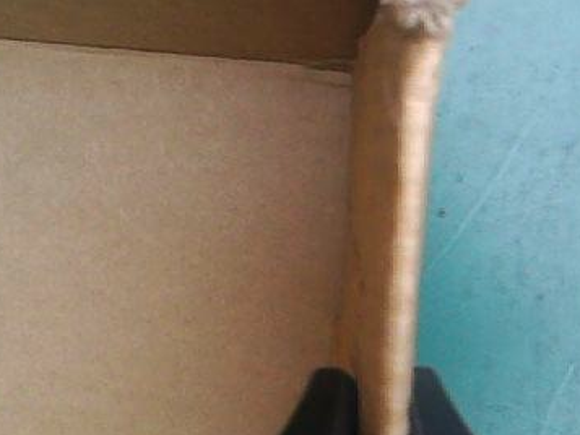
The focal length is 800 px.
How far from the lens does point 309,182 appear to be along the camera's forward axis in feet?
0.54

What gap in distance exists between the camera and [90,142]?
168 millimetres

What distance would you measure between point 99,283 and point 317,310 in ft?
0.15

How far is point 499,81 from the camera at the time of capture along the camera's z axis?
17.2cm

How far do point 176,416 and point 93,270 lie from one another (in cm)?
3.5

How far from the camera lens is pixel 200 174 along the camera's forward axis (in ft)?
0.55

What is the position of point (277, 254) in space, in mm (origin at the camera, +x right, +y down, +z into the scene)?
(-3, 8, 167)

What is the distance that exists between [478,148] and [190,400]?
0.08 m

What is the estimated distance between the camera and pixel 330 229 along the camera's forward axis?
16.6 cm

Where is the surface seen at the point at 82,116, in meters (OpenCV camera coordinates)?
(-0.042, -0.020, 0.167)

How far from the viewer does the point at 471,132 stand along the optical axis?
0.17 meters

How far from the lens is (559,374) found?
0.18 m

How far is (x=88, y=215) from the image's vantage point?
0.557 feet

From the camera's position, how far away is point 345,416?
102mm

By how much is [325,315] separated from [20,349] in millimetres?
64

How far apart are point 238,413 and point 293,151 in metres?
0.06

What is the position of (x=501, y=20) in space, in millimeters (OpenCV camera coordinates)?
(46, -43, 170)
